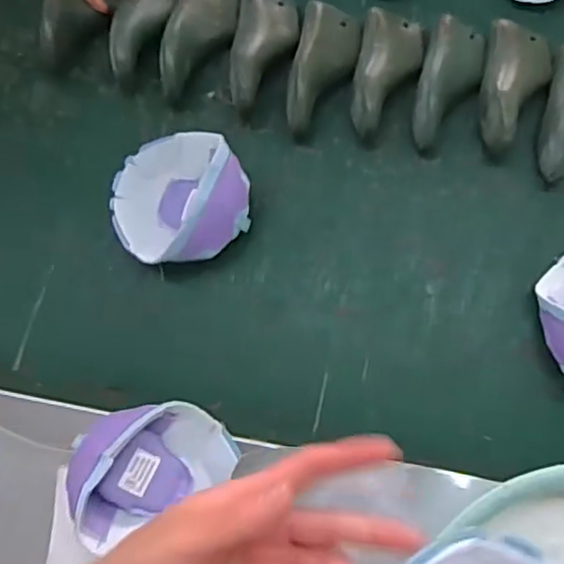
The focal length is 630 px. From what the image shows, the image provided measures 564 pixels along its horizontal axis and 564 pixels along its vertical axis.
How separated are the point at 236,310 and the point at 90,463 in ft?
0.655

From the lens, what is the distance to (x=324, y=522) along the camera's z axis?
0.342 m

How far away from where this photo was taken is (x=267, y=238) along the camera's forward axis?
26.78 inches

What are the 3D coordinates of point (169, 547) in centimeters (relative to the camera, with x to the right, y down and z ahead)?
(-5.1, 12.6, 31.6)

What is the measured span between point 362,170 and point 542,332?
0.829 ft

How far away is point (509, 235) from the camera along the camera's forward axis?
0.643 metres

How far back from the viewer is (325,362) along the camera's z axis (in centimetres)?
64.0

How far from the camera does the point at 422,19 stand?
0.704 m

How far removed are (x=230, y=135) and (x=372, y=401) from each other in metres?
0.328

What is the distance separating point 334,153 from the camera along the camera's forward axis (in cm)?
68.6

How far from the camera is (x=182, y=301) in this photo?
0.668 meters

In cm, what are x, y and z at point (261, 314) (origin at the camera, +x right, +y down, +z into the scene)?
(-1.7, 3.3, 66.2)

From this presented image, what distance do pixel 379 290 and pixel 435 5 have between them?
34.1 centimetres

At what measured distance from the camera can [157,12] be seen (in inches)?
28.32

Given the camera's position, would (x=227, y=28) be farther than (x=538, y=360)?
Yes

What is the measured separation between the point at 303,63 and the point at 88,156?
9.82 inches

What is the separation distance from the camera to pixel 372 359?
63.3cm

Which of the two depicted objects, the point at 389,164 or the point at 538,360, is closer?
the point at 538,360

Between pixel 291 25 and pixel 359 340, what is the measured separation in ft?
1.158

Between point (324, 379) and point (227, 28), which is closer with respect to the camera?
point (324, 379)

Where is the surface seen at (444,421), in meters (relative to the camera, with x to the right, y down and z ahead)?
(0.160, 0.135, 0.608)
